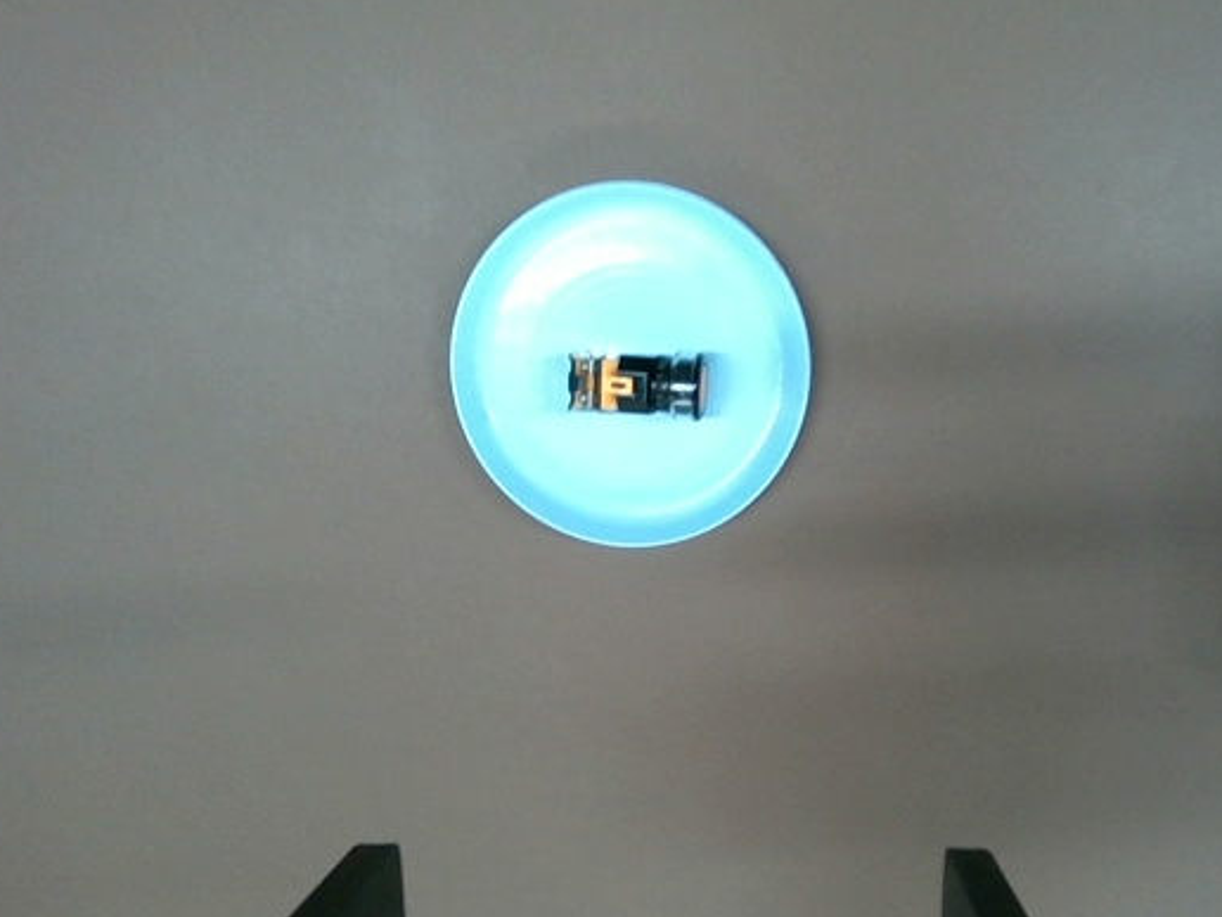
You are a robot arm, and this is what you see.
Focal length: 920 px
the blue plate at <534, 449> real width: 185 millimeters.
